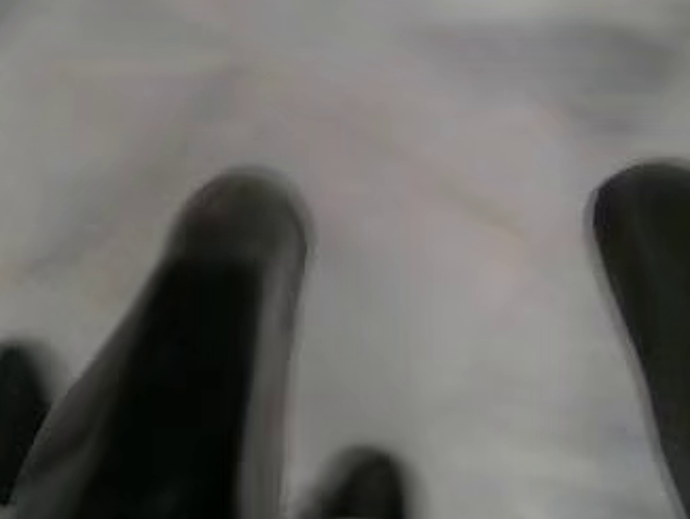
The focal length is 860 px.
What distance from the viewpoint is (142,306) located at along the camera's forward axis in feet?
0.230

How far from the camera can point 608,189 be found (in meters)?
0.103

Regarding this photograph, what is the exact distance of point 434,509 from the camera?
1.922 feet

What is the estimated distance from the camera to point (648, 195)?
0.307 feet
